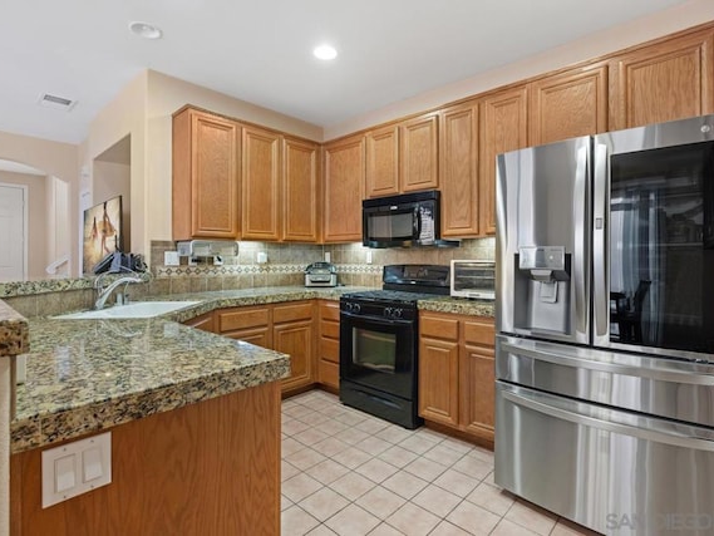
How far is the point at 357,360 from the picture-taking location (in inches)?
123

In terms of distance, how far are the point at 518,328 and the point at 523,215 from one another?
577mm

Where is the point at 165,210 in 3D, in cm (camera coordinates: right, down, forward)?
(-154, -46, 309)

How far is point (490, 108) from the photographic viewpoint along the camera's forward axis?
8.91 ft

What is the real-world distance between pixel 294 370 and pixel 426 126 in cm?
235

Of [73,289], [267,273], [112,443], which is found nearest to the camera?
[112,443]

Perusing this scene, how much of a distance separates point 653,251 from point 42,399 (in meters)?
2.01

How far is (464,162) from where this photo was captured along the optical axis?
285 centimetres

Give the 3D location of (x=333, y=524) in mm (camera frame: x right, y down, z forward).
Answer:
(-112, 1208, 1803)

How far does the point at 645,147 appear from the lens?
1558 millimetres

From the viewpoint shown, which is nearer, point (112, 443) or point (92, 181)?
point (112, 443)

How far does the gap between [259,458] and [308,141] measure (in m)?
3.32

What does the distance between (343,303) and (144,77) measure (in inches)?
92.7

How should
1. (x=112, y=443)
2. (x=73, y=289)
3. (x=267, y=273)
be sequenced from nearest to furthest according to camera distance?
1. (x=112, y=443)
2. (x=73, y=289)
3. (x=267, y=273)

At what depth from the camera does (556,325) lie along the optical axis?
180 centimetres

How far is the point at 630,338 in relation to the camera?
159cm

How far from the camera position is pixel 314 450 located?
2.49m

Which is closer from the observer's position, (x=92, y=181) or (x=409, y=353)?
(x=409, y=353)

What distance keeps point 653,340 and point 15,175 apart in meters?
8.19

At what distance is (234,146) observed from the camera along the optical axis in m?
3.18

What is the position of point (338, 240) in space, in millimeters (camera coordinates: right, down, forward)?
(-186, -276, 3814)

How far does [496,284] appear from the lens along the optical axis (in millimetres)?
2039

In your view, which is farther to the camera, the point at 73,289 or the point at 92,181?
the point at 92,181
